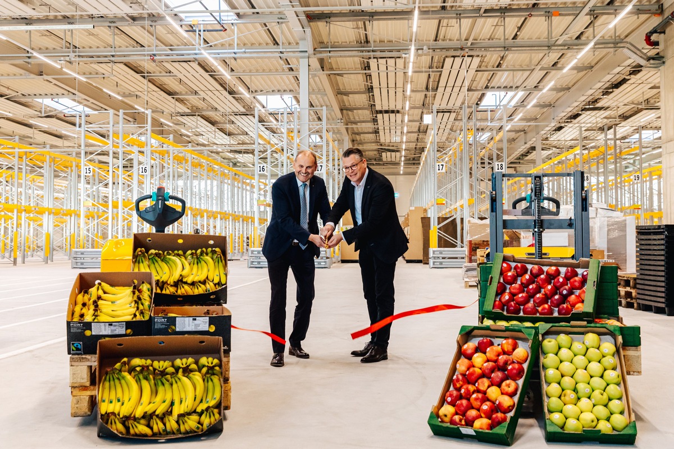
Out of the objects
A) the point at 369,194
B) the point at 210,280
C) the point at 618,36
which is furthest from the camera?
the point at 618,36

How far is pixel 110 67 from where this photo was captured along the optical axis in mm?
17891

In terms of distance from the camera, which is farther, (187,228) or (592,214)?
(187,228)

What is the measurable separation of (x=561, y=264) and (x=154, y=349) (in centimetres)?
272

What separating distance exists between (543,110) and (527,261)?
75.4 ft

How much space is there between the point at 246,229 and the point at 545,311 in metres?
31.0

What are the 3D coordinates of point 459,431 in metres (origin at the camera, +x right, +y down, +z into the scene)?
(0.61, 1.02, 2.67)

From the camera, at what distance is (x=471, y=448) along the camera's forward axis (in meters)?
2.60

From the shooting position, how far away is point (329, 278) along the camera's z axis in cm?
1348

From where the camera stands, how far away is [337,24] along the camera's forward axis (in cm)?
1455

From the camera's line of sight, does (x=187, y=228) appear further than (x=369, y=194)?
Yes

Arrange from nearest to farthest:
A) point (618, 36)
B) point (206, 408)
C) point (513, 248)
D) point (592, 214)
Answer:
1. point (206, 408)
2. point (513, 248)
3. point (592, 214)
4. point (618, 36)

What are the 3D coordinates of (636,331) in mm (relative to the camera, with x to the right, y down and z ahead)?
(1676, 602, 3023)

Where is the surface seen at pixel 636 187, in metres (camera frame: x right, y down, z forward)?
(15.06, -1.88, 27.16)

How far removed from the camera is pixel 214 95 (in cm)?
2145

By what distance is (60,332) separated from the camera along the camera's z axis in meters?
5.72

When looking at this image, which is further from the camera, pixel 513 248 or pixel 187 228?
pixel 187 228

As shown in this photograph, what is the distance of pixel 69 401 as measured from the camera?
3.33 meters

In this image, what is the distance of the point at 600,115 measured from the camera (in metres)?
24.3

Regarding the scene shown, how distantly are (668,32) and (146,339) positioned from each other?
47.5ft

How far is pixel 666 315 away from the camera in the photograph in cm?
703

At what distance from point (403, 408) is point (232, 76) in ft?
54.4

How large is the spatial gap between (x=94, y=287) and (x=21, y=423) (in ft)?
2.60
